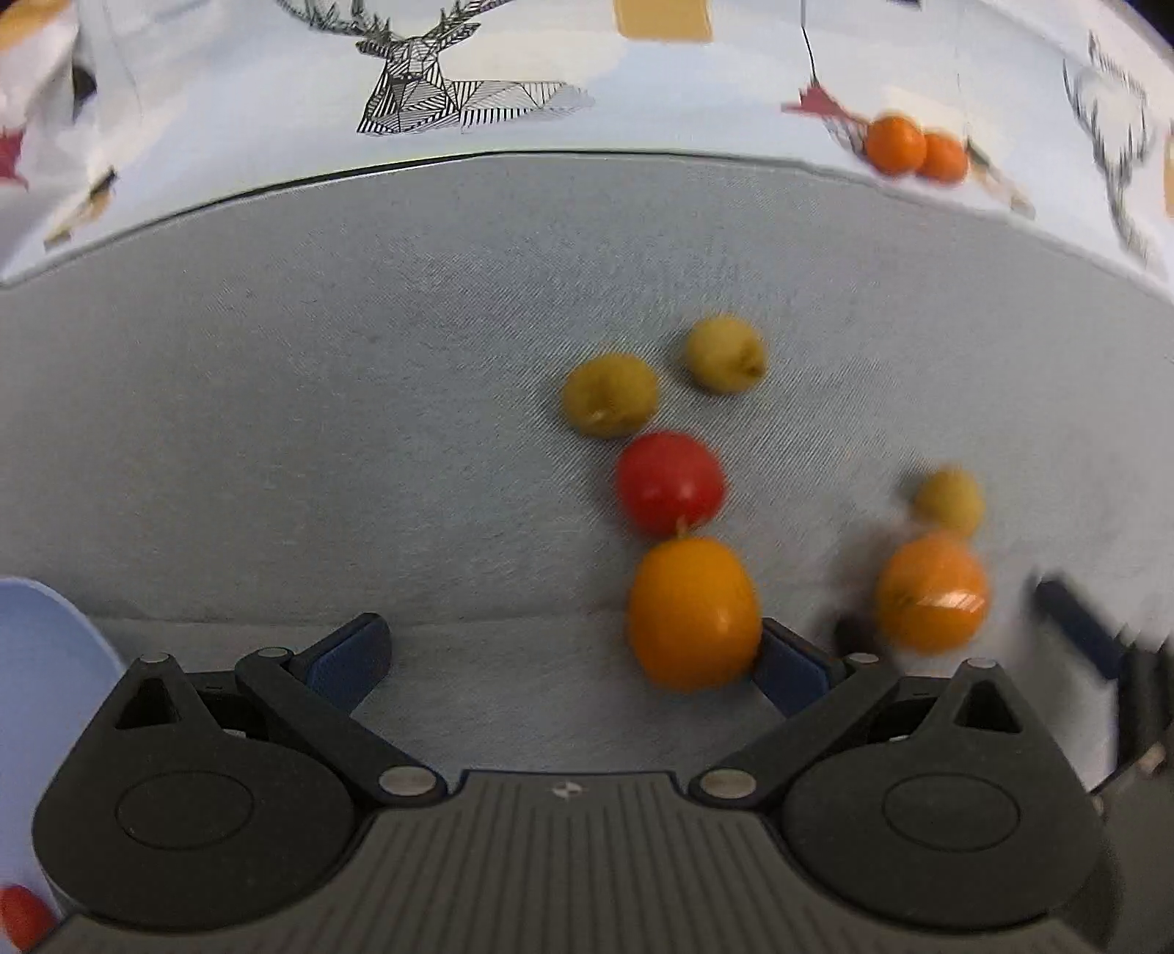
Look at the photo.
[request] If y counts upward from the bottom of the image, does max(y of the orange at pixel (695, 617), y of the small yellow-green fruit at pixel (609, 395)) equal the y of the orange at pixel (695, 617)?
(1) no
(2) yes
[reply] (1)
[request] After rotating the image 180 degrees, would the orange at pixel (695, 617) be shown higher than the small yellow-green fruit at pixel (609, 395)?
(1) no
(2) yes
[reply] (2)
